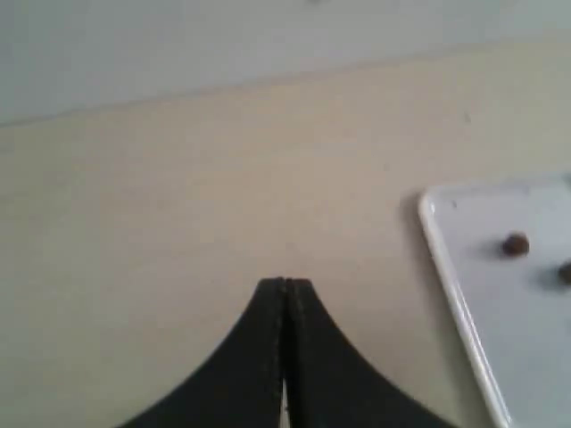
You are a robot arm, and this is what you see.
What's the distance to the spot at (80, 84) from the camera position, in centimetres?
49.8 cm.
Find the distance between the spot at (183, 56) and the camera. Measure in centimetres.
49.3 cm.
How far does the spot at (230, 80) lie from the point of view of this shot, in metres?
0.548 m.
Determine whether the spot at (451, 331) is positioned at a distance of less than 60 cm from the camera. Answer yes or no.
Yes.
